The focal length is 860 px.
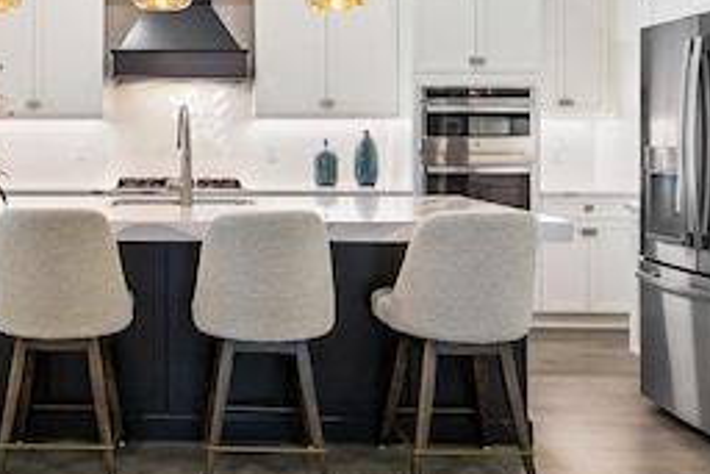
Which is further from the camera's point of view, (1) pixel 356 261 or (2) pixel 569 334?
(2) pixel 569 334

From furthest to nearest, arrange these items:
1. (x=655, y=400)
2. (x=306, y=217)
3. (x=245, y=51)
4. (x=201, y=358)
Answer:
(x=245, y=51), (x=655, y=400), (x=201, y=358), (x=306, y=217)

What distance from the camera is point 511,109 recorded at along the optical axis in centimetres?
585

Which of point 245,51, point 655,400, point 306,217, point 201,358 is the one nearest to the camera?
point 306,217

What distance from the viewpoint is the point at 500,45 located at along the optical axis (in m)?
5.82

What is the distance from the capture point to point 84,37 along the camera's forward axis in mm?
5432

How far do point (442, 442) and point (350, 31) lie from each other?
10.0 feet

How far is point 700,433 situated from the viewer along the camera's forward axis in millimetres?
4144

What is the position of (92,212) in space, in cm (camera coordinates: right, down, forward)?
(-88, -8, 281)

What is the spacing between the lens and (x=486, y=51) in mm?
5800

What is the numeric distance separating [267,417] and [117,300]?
0.86 m

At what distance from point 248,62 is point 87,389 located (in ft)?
10.0

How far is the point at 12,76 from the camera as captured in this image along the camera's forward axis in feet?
17.6

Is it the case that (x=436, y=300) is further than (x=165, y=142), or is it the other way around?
(x=165, y=142)

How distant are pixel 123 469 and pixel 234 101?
11.1ft

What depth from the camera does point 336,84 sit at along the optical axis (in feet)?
19.2

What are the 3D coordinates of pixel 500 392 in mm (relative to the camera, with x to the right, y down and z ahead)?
(539, 601, 3795)

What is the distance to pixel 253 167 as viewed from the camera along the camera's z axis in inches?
241

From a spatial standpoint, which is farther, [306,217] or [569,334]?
[569,334]

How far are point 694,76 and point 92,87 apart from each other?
11.5 ft

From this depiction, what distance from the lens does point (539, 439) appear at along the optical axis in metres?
3.95

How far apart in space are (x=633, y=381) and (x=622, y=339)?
942 mm

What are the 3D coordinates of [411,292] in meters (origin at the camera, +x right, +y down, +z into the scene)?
(0.17, 0.18, 3.10)
